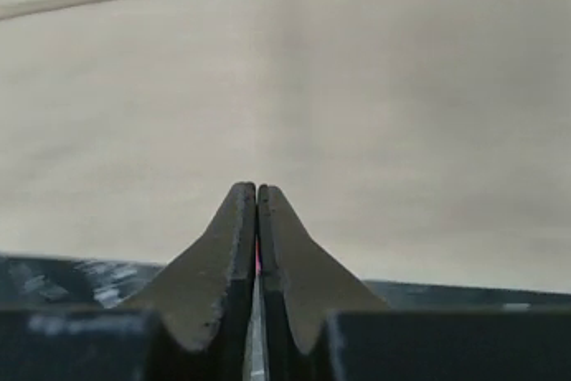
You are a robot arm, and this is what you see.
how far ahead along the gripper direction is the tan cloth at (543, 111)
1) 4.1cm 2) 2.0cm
1)
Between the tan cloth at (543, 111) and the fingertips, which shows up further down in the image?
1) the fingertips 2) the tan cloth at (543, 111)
1)
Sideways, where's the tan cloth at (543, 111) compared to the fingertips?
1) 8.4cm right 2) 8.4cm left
1)
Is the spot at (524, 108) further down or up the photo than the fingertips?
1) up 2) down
1)
